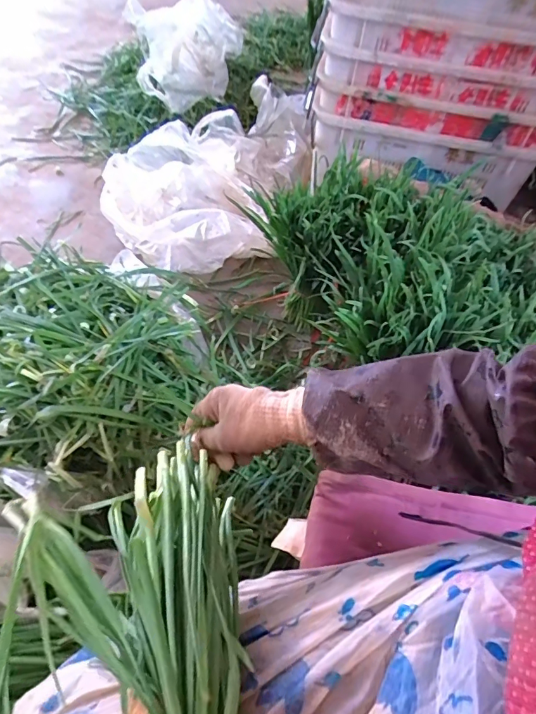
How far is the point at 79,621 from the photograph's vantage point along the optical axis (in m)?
0.29

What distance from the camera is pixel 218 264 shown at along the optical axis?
1137 mm

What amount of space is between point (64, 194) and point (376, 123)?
0.93 meters

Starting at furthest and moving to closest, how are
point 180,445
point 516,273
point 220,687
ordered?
1. point 516,273
2. point 180,445
3. point 220,687

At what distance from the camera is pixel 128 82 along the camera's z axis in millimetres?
1539

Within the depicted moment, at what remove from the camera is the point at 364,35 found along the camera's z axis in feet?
2.89

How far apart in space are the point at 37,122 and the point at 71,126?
0.12 m

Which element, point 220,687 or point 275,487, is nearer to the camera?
point 220,687

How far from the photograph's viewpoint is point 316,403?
36.7 cm

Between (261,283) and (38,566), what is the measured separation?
0.94 meters

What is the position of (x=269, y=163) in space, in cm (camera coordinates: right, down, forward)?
(0.5, -61.5, 132.3)

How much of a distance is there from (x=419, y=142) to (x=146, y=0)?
190.3 cm

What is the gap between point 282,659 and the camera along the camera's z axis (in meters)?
0.31

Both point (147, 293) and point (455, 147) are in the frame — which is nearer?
point (147, 293)

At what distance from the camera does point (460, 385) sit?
34.5cm

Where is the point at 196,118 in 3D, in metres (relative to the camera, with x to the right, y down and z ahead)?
(-0.243, -0.812, 1.418)

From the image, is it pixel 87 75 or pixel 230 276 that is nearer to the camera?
pixel 230 276

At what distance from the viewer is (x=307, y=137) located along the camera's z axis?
1316mm

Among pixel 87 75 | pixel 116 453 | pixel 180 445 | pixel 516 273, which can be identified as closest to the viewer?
pixel 180 445

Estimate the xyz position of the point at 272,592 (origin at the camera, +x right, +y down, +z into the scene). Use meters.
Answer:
(0.004, 0.235, 0.414)

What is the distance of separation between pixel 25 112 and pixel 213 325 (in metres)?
1.19

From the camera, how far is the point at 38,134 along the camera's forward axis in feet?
4.75

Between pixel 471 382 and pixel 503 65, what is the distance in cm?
91.8
